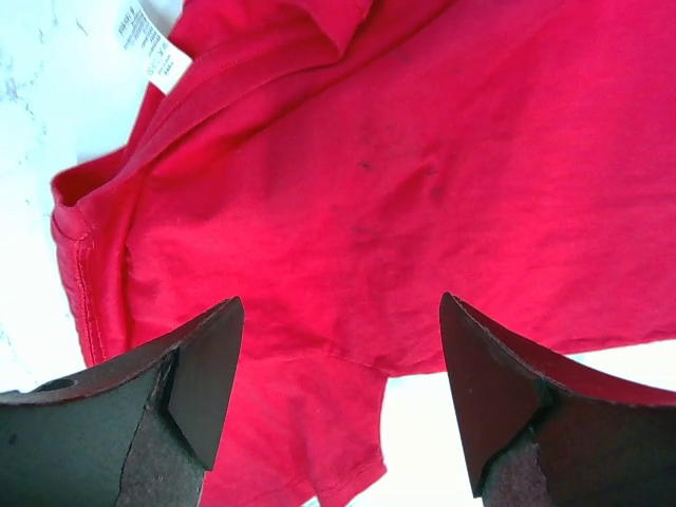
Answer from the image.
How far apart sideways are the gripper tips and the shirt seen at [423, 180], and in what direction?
Right: 0.049 meters
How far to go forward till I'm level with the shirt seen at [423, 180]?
0.113 meters
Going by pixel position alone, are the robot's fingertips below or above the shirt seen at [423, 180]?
Below
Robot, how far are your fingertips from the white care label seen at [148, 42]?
0.179 meters
